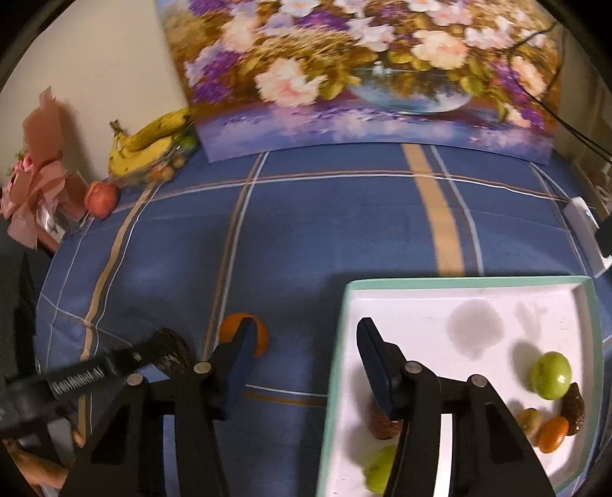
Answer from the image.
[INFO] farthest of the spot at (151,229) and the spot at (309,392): the spot at (151,229)
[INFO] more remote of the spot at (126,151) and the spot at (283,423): the spot at (126,151)
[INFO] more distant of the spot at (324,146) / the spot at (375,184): the spot at (324,146)
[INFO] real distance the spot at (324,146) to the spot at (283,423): 317 mm
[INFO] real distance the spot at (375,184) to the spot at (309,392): 210 mm
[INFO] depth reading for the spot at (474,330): 148 mm
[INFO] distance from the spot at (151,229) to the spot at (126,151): 220 mm
